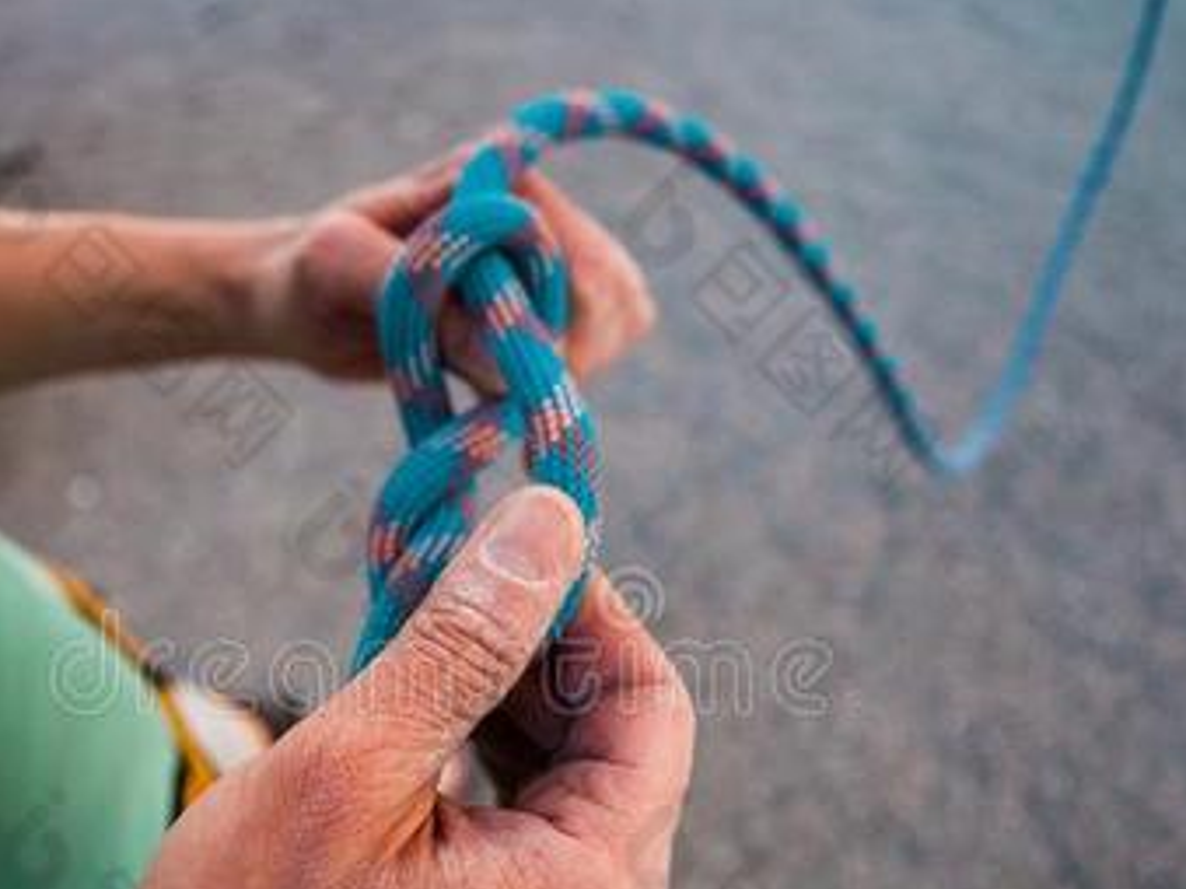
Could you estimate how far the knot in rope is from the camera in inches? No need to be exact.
Approximately 11 inches.
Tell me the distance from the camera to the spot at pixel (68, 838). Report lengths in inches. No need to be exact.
12 inches.
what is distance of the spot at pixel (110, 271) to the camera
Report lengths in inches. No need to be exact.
Maybe 14 inches.
